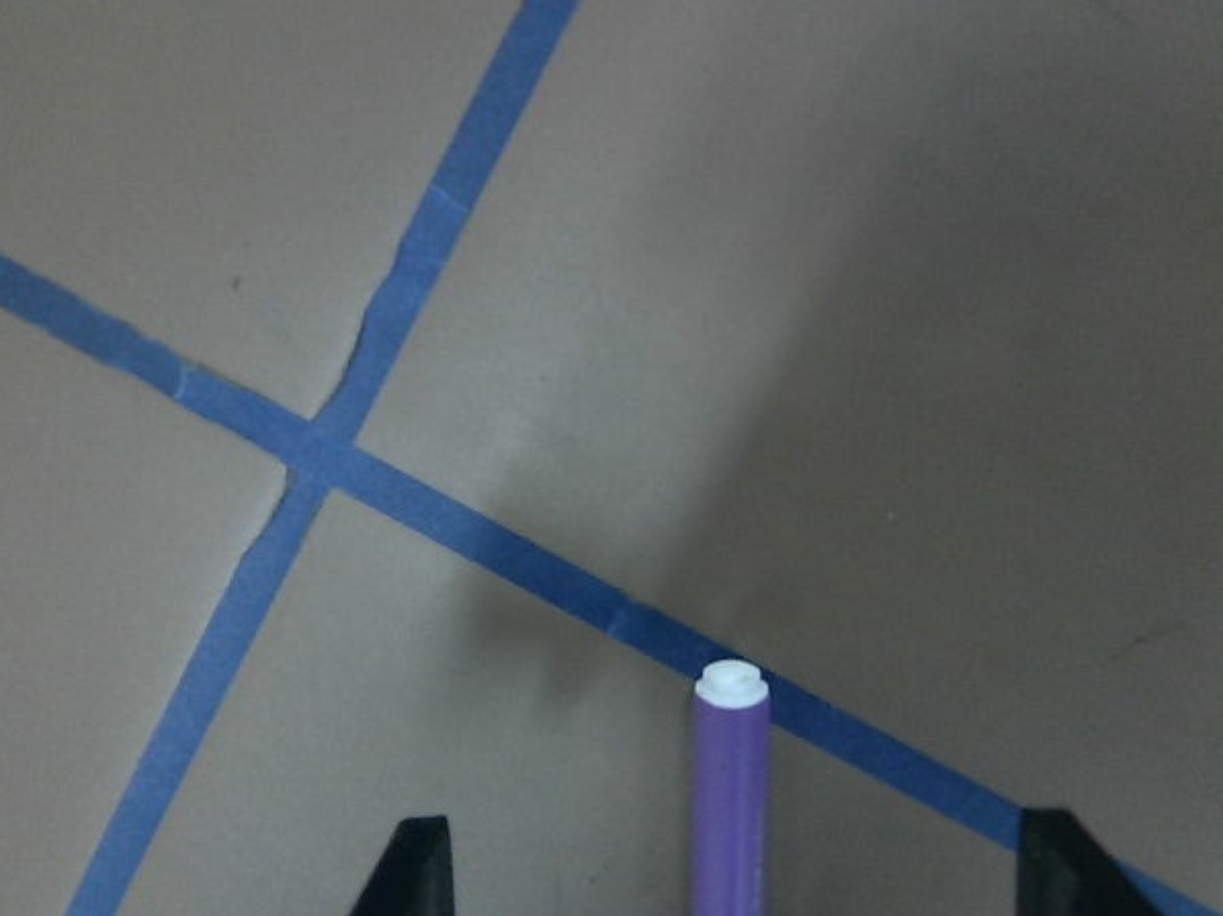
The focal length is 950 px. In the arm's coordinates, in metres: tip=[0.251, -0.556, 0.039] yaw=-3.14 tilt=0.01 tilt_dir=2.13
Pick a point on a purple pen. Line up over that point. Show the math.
Purple pen: at (734, 705)
Going straight down, the gripper lands at: (715, 751)
Offset right in the image ≈ 0.003 m
Offset up in the image ≈ 0.010 m
Image right, in the arm's axes = (cos(yaw), sin(yaw)) = (cos(-3.14), sin(-3.14)) = (-1.000, -0.002)
Image up, in the arm's axes = (-sin(yaw), cos(yaw)) = (0.002, -1.000)
Move = offset right * image right + offset up * image up = 0.003 * (-1.000, -0.002) + 0.010 * (0.002, -1.000) = (-0.003, -0.010) m
Target = tip + move = (0.251, -0.556) + (-0.003, -0.010) = (0.248, -0.566) m
Distance to move = sqrt((-0.003)^2 + (-0.010)^2) = 0.010 m
Lined up already (within 0.02 m)? 0.010 < 0.02, so yes
